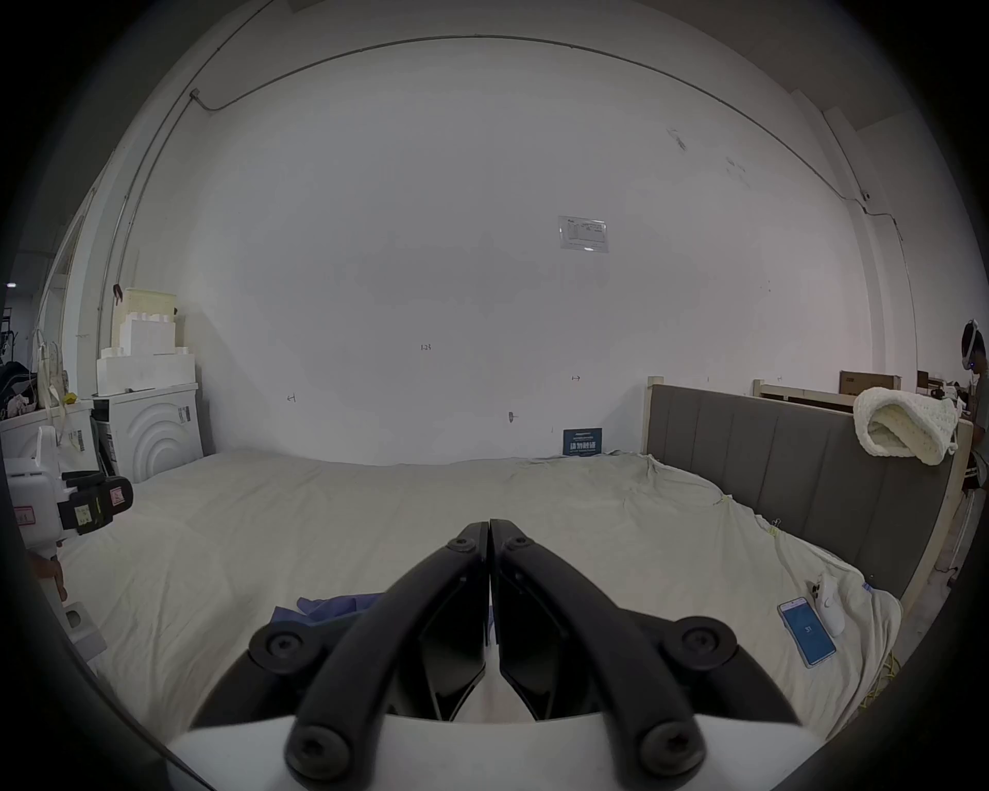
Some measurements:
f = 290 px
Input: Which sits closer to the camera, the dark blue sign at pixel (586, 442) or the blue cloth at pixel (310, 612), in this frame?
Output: the blue cloth
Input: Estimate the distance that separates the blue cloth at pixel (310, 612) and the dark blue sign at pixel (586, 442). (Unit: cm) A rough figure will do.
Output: 114 centimeters
